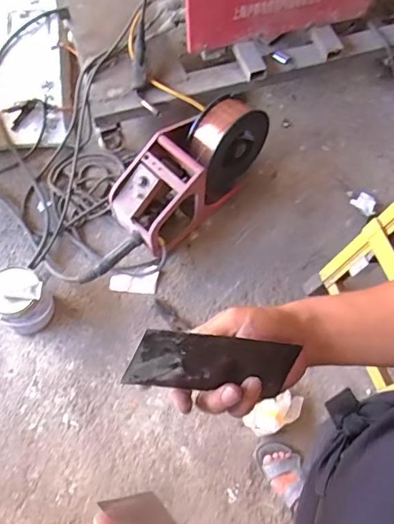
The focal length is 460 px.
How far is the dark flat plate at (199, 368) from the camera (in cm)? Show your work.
Endpoints: (132, 356), (290, 371)
True span ≈ 13.0 cm
Span in pixels = √((290 - 132)² + (371 - 356)²) = 159 px
Depth = focal length × true span / span in pixels = 460 × 13.0 / 159 = 37.6 cm
